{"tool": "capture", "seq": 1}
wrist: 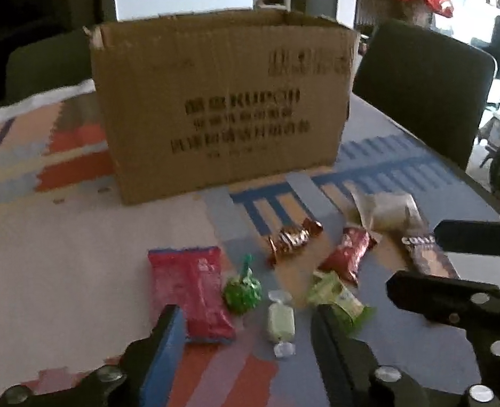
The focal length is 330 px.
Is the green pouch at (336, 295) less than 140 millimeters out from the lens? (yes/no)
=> no
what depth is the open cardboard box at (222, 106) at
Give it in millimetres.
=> 267
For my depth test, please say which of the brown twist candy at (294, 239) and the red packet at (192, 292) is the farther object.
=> brown twist candy
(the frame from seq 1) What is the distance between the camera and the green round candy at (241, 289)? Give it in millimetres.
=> 206
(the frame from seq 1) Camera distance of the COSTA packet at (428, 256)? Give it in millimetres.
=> 247
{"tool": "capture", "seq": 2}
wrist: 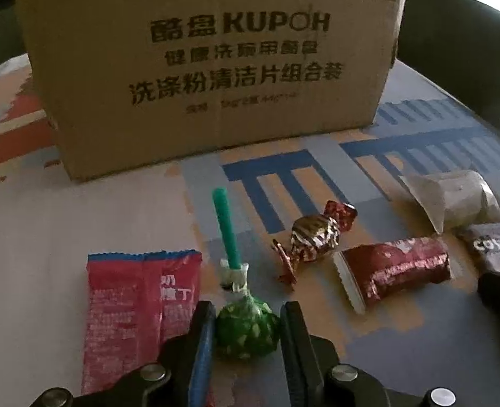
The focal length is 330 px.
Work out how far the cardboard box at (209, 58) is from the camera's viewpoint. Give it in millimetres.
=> 170
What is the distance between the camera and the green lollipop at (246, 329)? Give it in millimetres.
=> 112
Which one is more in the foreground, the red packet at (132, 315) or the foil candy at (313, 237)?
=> red packet
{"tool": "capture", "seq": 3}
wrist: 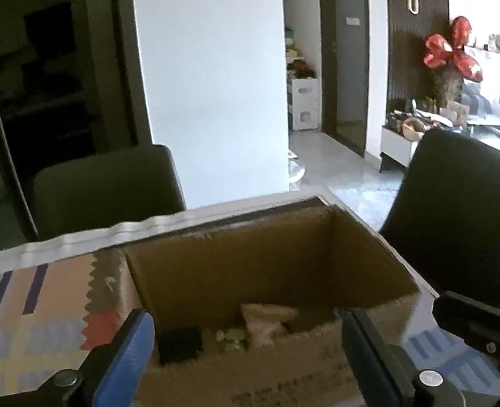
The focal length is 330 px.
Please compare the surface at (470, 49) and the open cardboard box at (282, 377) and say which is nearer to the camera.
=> open cardboard box at (282, 377)
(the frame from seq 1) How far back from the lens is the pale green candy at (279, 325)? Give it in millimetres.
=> 197
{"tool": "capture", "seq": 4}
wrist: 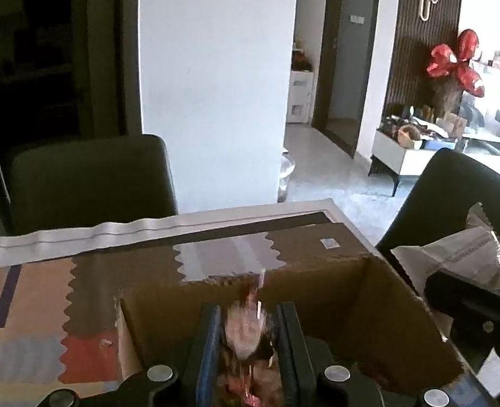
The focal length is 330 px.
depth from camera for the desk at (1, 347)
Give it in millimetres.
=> 313
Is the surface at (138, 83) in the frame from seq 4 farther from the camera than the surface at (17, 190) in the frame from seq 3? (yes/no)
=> no
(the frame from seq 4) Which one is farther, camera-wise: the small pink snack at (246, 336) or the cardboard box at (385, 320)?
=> cardboard box
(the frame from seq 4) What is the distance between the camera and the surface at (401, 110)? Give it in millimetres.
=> 2366
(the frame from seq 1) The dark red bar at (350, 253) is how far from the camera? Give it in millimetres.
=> 233
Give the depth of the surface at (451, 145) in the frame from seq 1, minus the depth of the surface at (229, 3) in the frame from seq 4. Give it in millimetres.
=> -415
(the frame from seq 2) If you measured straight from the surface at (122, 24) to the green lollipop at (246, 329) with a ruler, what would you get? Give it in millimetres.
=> 152
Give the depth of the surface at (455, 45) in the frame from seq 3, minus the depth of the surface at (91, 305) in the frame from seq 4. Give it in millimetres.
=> 1724
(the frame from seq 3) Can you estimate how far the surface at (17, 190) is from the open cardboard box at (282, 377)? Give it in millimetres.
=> 1654
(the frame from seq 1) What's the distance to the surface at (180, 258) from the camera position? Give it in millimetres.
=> 234
